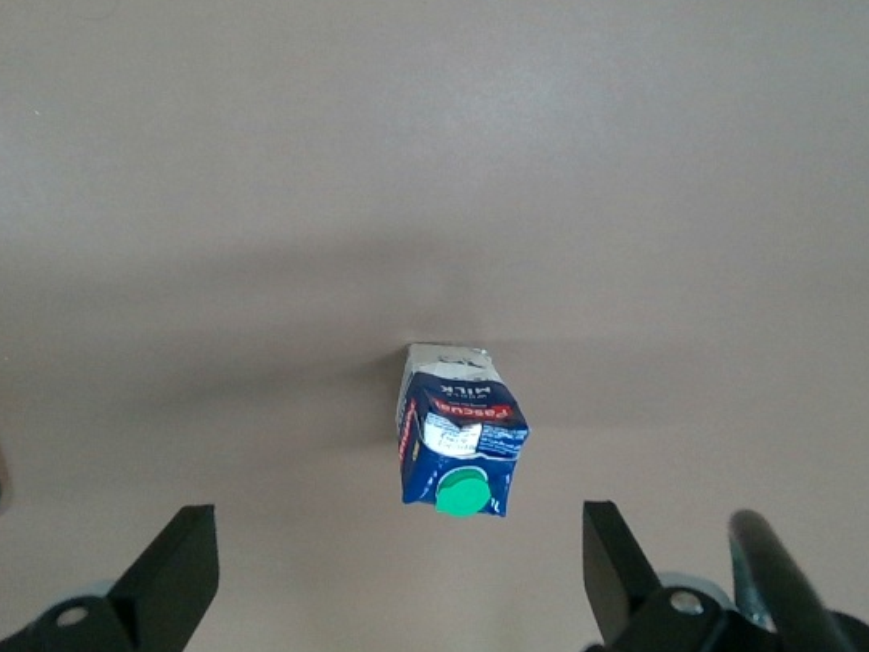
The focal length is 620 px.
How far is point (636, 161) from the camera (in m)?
0.55
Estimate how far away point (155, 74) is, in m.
0.52
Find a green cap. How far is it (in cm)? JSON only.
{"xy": [463, 492], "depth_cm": 37.8}
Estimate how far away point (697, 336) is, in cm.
58.0
